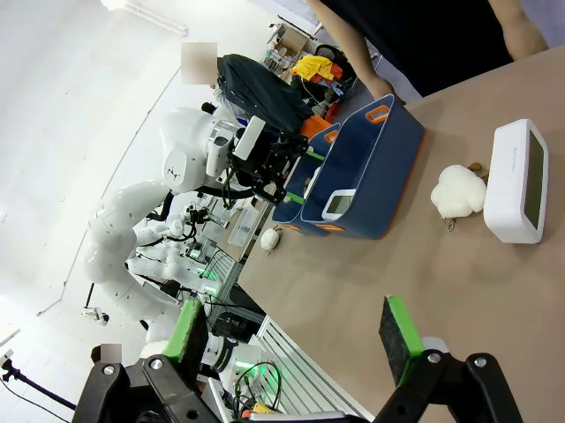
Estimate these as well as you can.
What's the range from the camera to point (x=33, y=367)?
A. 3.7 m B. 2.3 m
B. 2.3 m
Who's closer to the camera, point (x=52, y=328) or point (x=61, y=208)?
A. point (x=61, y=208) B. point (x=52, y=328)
B. point (x=52, y=328)
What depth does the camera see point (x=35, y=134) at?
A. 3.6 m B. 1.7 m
A. 3.6 m
